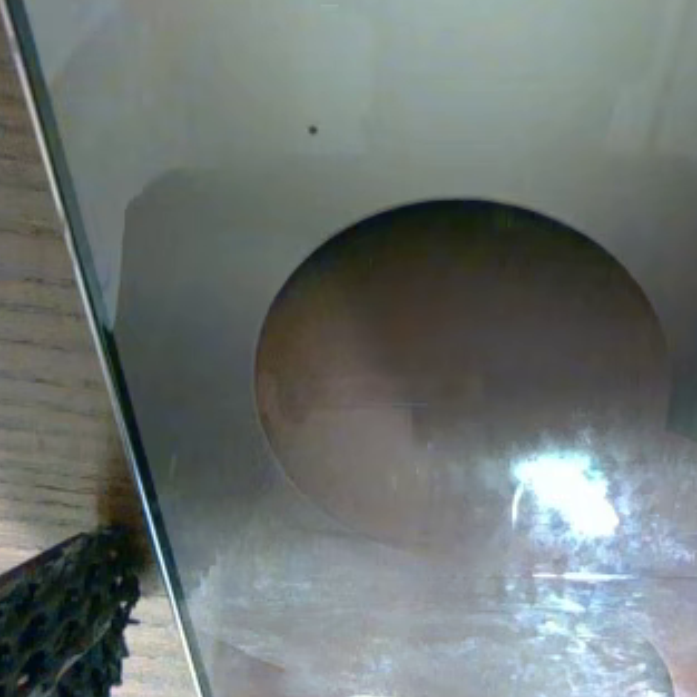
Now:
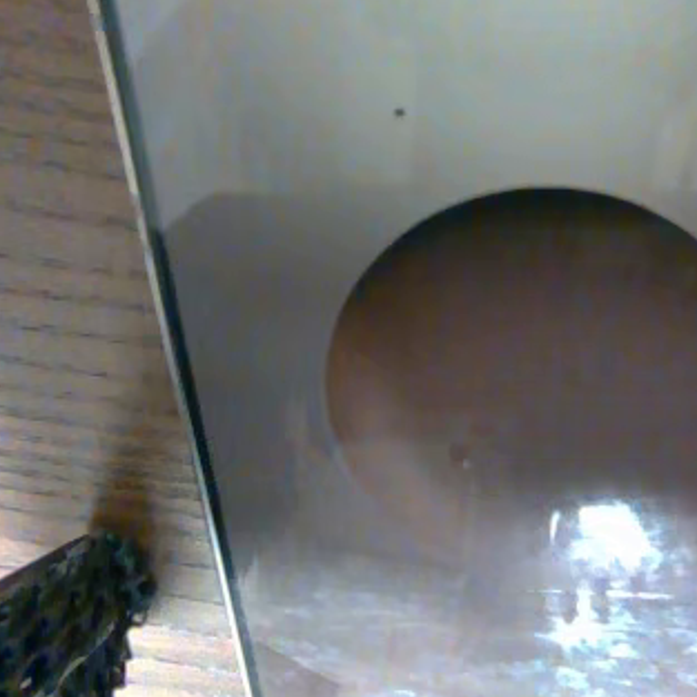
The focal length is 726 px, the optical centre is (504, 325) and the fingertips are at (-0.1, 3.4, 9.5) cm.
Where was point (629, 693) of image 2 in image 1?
[558, 667]
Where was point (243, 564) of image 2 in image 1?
[184, 560]
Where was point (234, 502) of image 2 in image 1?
[173, 502]
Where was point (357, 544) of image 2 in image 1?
[294, 537]
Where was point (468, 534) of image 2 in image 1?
[401, 524]
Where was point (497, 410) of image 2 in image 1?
[424, 408]
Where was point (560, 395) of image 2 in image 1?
[483, 392]
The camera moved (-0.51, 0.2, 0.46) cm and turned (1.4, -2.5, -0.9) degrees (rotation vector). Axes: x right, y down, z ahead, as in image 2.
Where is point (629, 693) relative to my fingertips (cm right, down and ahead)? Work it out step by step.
In image 1: (558, 667)
Lens distortion: small
With the camera's turn undone = (558, 667) rotated by (-1.4, 2.5, 0.9) degrees = (585, 691)
Disparity in x = 585 - 629 = -44 px
Pixels from centre = 585 - 504 = 81 px
Depth = (focal length * move right - pixels from centre * move ahead) / disparity = (726 * (-0.51) - 81 * 0.46) / (-44) = (-370.26 - 37.26) / (-44) = -407.52 / (-44) = 9.3 cm
Right of the camera = (x - centre x) * depth / focal length = (629 - 504) * 9.3 / 726 = 1.6 cm
Down from the camera = (y - centre y) * depth / focal length = (693 - 325) * 9.3 / 726 = 4.7 cm
From the fingertips = (right, down, depth) - fingertips = (1.6, 4.7, 9.3) - (-0.1, 3.4, 9.5) = (1.7, 1.3, -0.2) cm
Would the fingertips close on that exact spot? maybe
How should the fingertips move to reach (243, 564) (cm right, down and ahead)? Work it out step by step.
In image 1: (184, 560)
Lens distortion: small
With the camera's turn undone = (184, 560) rotated by (-1.4, 2.5, 0.9) degrees = (215, 571)
Disparity in x = 215 - 243 = -28 px
Pixels from centre = 215 - 504 = -289 px
Depth = (focal length * move right - pixels from centre * move ahead) / disparity = (726 * (-0.51) - (-289) * 0.46) / (-28) = (-370.26 - (-132.94)) / (-28) = -237.32 / (-28) = 8.5 cm
Right of the camera = (x - centre x) * depth / focal length = (243 - 504) * 8.5 / 726 = -3.1 cm
Down from the camera = (y - centre y) * depth / focal length = (564 - 325) * 8.5 / 726 = 2.8 cm
From the fingertips = (right, down, depth) - fingertips = (-3.1, 2.8, 8.5) - (-0.1, 3.4, 9.5) = (-3.0, -0.6, -1.0) cm
Would the fingertips close on that exact spot? maybe
